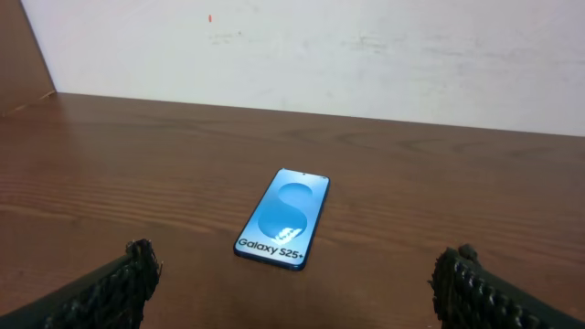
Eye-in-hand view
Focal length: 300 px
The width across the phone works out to 3 in.
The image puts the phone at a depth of 12 in.
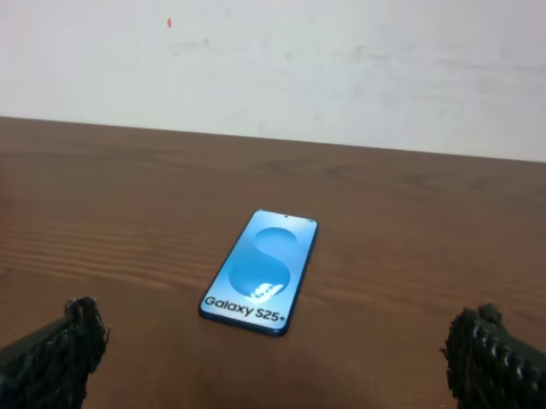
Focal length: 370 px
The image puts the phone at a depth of 12 in.
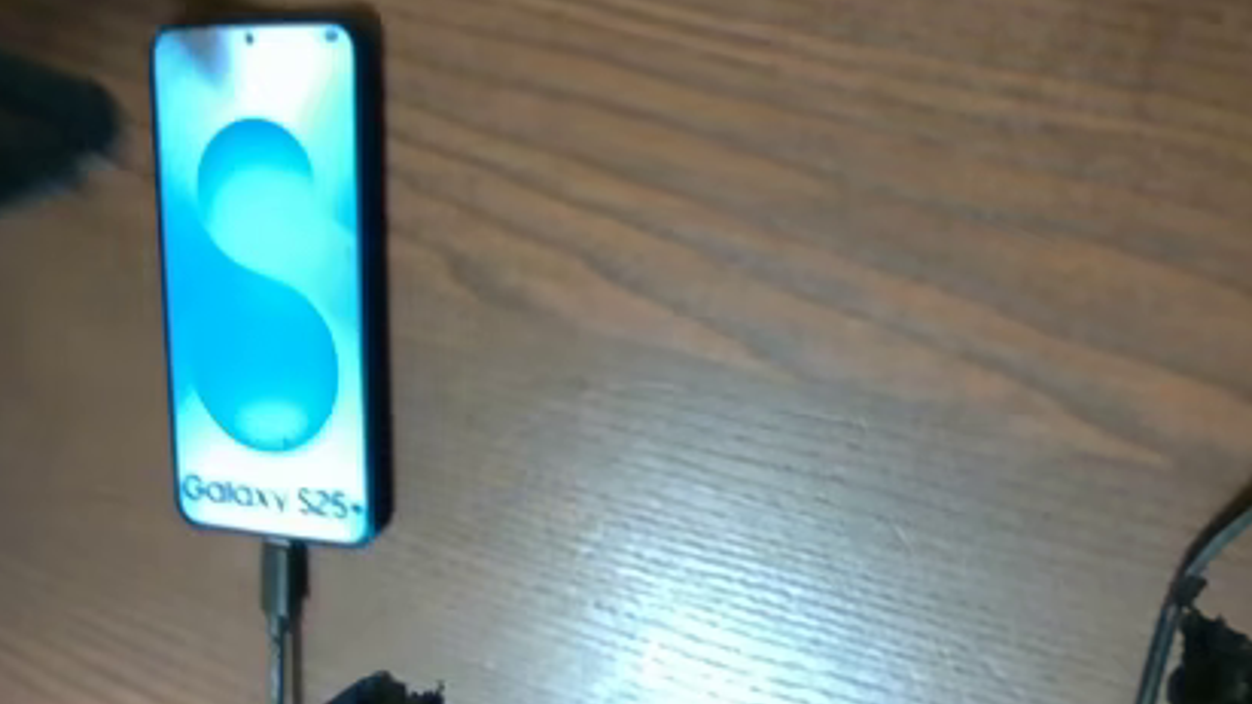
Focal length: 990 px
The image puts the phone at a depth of 11 in.
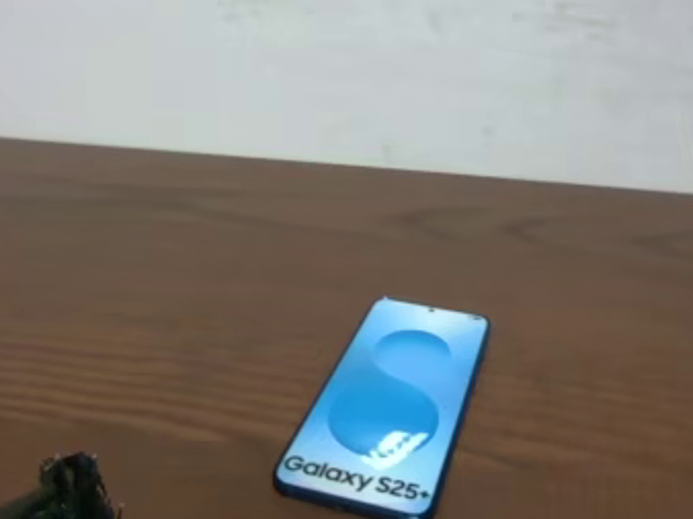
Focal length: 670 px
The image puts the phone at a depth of 12 in.
